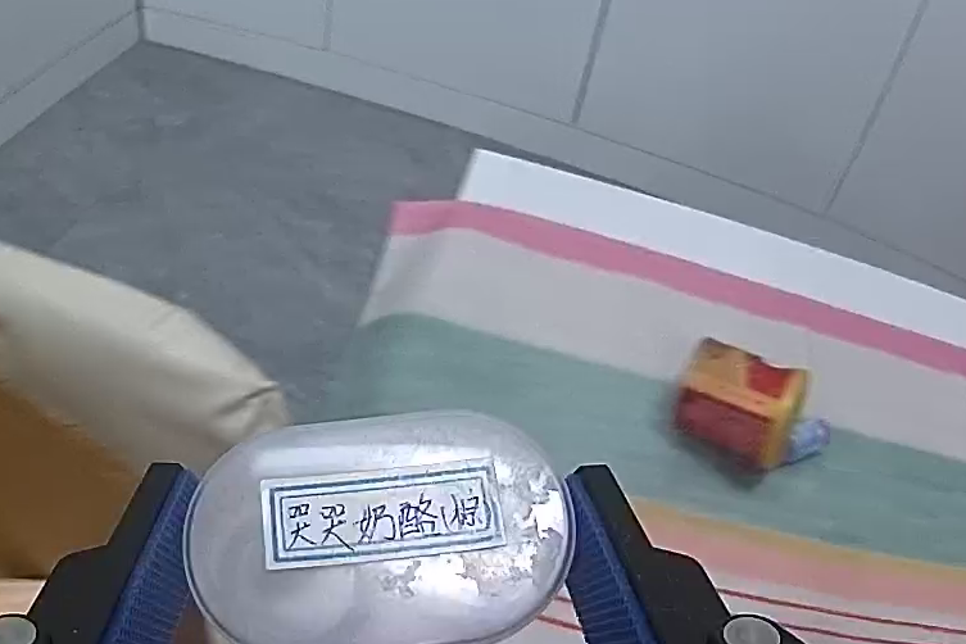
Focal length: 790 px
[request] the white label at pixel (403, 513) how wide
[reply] I'd say 1.2 centimeters.
